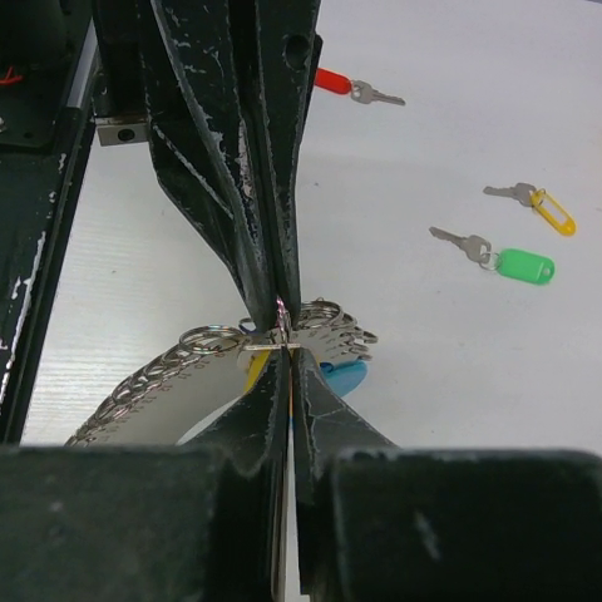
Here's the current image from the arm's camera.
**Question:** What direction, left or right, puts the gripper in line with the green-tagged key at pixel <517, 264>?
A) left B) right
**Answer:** B

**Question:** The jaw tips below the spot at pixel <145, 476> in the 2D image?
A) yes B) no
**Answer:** B

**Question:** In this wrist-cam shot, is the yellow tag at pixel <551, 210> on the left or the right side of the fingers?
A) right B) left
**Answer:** A

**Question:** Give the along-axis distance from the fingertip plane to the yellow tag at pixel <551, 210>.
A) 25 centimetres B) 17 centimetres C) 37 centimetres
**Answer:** A

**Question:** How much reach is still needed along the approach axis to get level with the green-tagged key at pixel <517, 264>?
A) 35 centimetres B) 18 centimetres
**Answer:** B

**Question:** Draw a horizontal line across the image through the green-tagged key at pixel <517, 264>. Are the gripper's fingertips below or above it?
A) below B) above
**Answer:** A

